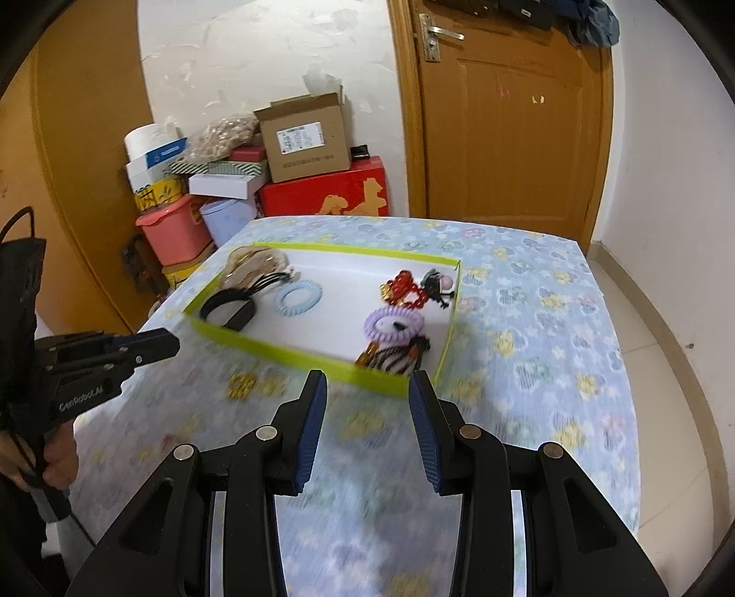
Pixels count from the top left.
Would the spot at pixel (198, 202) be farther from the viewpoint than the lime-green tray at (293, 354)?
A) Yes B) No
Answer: A) Yes
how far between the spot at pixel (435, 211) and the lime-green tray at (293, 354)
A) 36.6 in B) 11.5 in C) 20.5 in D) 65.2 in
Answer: A) 36.6 in
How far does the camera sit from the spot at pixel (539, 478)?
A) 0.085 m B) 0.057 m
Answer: B) 0.057 m
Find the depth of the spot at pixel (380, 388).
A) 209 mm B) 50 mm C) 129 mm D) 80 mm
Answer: A) 209 mm
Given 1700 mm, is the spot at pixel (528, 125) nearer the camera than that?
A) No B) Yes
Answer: B) Yes
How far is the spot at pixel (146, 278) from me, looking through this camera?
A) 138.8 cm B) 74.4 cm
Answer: B) 74.4 cm
